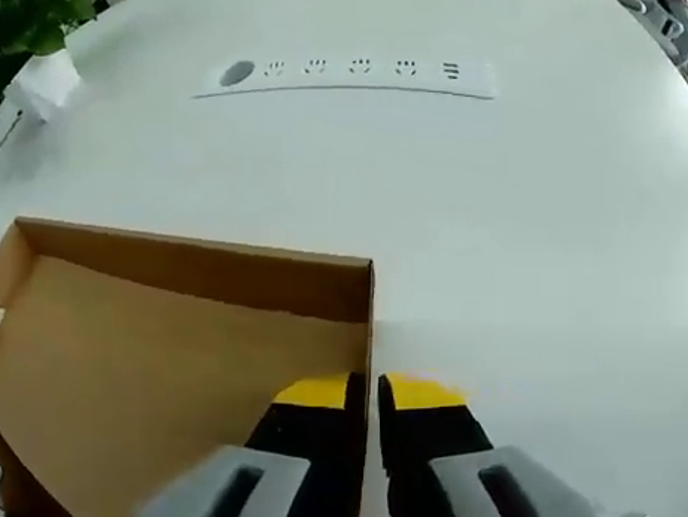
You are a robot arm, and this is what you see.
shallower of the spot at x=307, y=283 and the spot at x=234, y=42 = the spot at x=307, y=283
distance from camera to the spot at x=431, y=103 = 22.5 centimetres
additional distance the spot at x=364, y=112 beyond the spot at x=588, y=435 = 9.6 centimetres
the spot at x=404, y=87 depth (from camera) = 23.4 centimetres
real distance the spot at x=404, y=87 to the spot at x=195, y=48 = 28.2 centimetres
